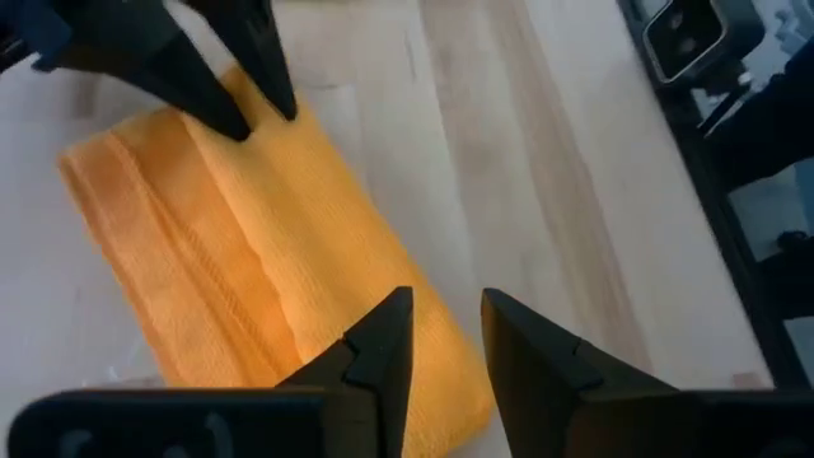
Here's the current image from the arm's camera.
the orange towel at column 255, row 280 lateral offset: 8.0 cm to the left
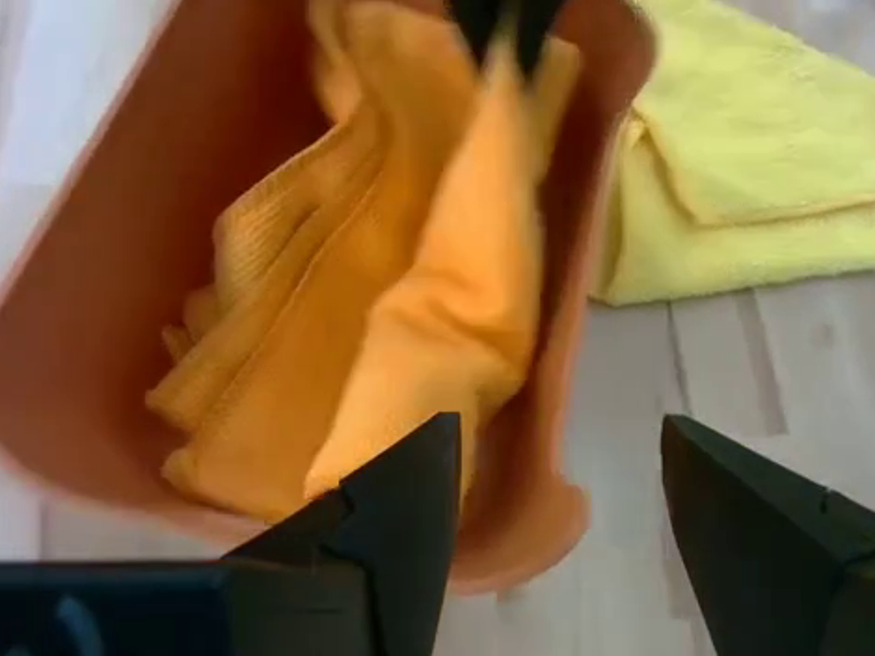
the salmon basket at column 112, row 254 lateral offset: 12.3 cm to the left
